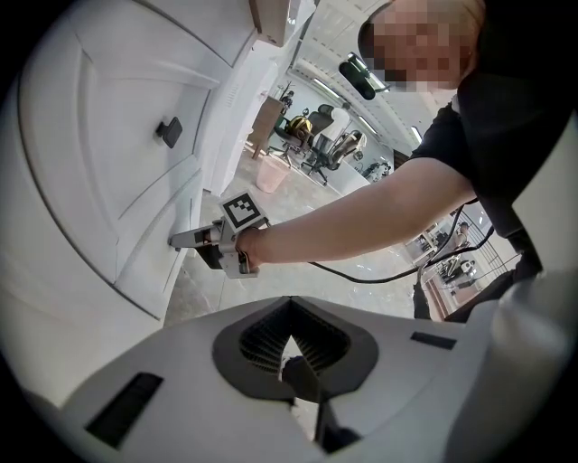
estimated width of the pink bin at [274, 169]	22.5 centimetres
